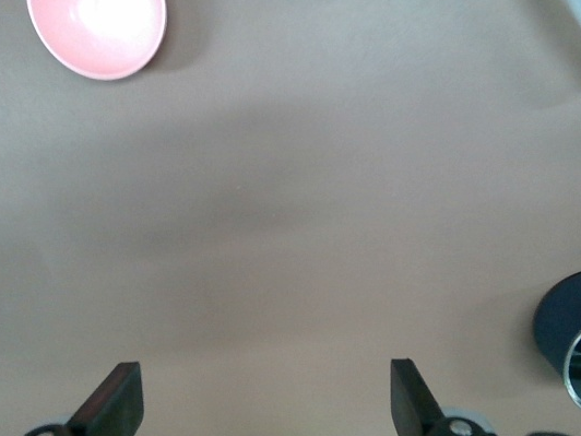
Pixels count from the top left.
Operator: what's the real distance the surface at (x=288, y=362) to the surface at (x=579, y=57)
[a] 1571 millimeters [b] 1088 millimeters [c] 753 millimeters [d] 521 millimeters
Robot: d
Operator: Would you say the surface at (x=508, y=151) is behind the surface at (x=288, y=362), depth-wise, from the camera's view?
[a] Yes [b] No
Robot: b
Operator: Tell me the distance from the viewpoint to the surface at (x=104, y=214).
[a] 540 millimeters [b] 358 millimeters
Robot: a
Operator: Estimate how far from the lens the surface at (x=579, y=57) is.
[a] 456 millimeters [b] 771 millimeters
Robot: a
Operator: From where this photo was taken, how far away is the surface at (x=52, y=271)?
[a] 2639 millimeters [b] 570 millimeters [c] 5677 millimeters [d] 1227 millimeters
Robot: b
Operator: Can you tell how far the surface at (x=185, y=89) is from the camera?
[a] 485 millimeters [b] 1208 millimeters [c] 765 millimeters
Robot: a
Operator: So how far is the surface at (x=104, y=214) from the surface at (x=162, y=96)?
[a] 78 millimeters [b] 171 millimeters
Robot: b
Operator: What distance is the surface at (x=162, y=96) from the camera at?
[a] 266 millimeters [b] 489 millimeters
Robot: b
